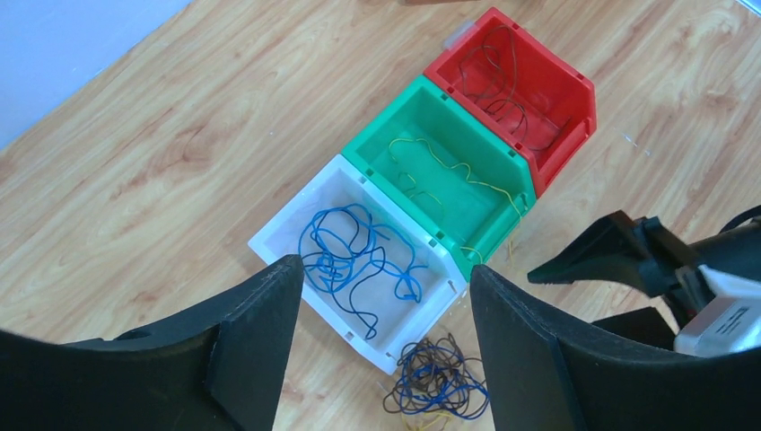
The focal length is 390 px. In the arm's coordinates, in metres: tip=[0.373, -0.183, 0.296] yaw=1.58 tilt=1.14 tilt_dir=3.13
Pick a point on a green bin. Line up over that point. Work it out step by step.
Green bin: at (449, 108)
Where the gripper would land: (378, 305)
Gap right in the image ≈ 0.067 m
Gap up in the image ≈ 0.191 m
Image right, in the arm's axes = (cos(yaw), sin(yaw)) = (cos(1.58), sin(1.58)) = (-0.009, 1.000)
Image up, in the arm's axes = (-sin(yaw), cos(yaw)) = (-1.000, -0.009)
Move = gap right × image right + gap up × image up = 0.067 × (-0.009, 1.000) + 0.191 × (-1.000, -0.009) = (-0.192, 0.065) m
Goal = tip + move = (0.373, -0.183) + (-0.192, 0.065) = (0.181, -0.118) m
Length of the move = √((-0.192)² + 0.065²) = 0.203 m
Lined up already (within 0.02 m)? 0.203 ≥ 0.02, so no
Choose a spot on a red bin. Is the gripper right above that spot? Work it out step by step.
Red bin: at (574, 90)
Where the gripper would land: (378, 305)
Gap right in the image ≈ 0.208 m
Gap up in the image ≈ 0.228 m
Image right, in the arm's axes = (cos(yaw), sin(yaw)) = (cos(1.58), sin(1.58)) = (-0.009, 1.000)
Image up, in the arm's axes = (-sin(yaw), cos(yaw)) = (-1.000, -0.009)
Move = gap right × image right + gap up × image up = 0.208 × (-0.009, 1.000) + 0.228 × (-1.000, -0.009) = (-0.230, 0.206) m
Goal = tip + move = (0.373, -0.183) + (-0.230, 0.206) = (0.143, 0.023) m
Length of the move = √((-0.230)² + 0.206²) = 0.309 m
Lined up (within 0.02 m)? 0.309 ≥ 0.02, so no
